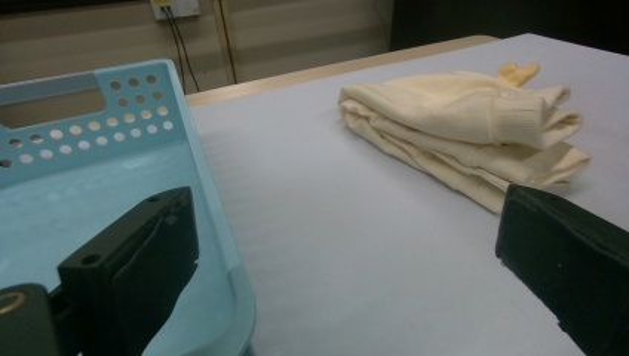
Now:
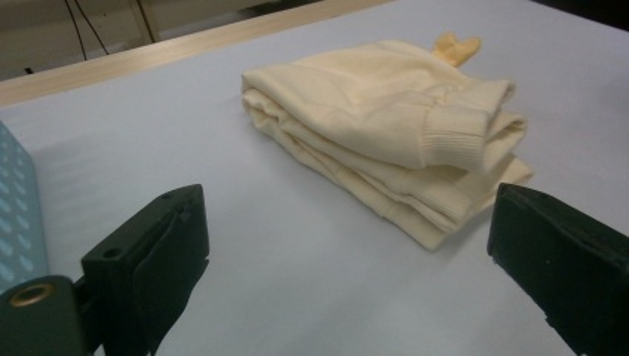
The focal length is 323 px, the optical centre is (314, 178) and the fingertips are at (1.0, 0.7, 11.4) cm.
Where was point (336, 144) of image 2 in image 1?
[418, 131]
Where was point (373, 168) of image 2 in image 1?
[447, 147]
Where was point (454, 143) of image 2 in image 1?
[516, 117]
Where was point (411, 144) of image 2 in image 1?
[481, 121]
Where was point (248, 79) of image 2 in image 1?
[346, 90]
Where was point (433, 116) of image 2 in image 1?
[499, 102]
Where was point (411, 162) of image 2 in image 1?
[481, 136]
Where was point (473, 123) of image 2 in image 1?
[532, 104]
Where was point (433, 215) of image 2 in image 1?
[501, 182]
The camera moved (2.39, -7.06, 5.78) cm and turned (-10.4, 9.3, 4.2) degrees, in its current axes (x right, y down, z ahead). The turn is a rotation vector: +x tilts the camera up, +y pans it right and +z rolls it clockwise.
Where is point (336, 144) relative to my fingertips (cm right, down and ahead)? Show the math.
Same point in image 1: (418, 131)
Lens distortion: small
Corrected for the turn = (418, 131) rotated by (10.4, -9.3, -4.2) degrees = (360, 66)
Shift in y = 66 - 144 = -78 px
Pixels from centre = 66 - 178 = -112 px
Depth = (focal length * move down - pixels from centre * move ahead) / shift = (323 * (-7.06) - (-112) * 5.78) / (-78) = (-2280.38 - (-647.36)) / (-78) = -1633.02 / (-78) = 20.9 cm
Right of the camera = (x - centre x) * depth / focal length = (336 - 314) * 20.9 / 323 = 1.4 cm
Down from the camera = (y - centre y) * depth / focal length = (144 - 178) * 20.9 / 323 = -2.2 cm
Offset = (right, down, depth) - fingertips = (1.4, -2.2, 20.9) - (1.0, 0.7, 11.4) = (0.4, -2.9, 9.5) cm
Between the fingers? no
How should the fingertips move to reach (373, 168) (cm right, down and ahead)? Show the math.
Same point in image 1: (447, 147)
Lens distortion: small
Corrected for the turn = (447, 147) rotated by (10.4, -9.3, -4.2) degrees = (388, 81)
Shift in y = 81 - 168 = -87 px
Pixels from centre = 81 - 178 = -97 px
Depth = (focal length * move down - pixels from centre * move ahead) / shift = (323 * (-7.06) - (-97) * 5.78) / (-87) = (-2280.38 - (-560.66)) / (-87) = -1719.72 / (-87) = 19.8 cm
Right of the camera = (x - centre x) * depth / focal length = (373 - 314) * 19.8 / 323 = 3.6 cm
Down from the camera = (y - centre y) * depth / focal length = (168 - 178) * 19.8 / 323 = -0.6 cm
Offset = (right, down, depth) - fingertips = (3.6, -0.6, 19.8) - (1.0, 0.7, 11.4) = (2.6, -1.3, 8.4) cm
Between the fingers? no
